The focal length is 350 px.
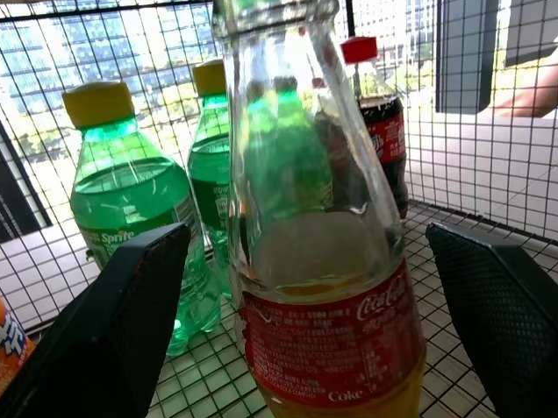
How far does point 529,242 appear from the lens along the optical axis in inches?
9.76

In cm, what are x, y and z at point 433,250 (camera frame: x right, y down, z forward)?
(4.4, 1.2, 9.7)

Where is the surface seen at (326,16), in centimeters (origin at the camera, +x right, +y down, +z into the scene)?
(1.1, -4.6, 8.1)

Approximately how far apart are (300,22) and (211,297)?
0.18 meters

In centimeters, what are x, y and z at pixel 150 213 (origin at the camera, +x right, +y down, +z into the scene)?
(-6.4, 0.2, 17.4)

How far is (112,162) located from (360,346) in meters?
0.15

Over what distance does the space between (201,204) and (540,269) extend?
0.576 ft

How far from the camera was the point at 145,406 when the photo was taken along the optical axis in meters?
0.07

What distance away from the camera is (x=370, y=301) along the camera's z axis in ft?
0.27

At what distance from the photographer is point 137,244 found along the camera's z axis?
3.06 inches

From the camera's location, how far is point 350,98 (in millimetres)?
88

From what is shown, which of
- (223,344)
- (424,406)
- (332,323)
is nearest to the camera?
(332,323)

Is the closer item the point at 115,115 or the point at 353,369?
the point at 353,369

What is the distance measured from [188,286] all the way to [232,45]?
15.2 cm

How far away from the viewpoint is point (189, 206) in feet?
0.64

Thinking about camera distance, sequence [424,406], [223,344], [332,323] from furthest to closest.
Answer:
[223,344]
[424,406]
[332,323]

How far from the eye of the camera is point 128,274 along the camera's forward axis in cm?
6.6

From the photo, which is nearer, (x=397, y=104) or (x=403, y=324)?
(x=403, y=324)

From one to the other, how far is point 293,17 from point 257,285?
6.4 centimetres

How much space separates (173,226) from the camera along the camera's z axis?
0.304 feet

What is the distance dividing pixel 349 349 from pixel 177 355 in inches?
6.57

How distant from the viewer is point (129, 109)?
174 mm

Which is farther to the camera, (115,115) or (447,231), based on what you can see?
(115,115)
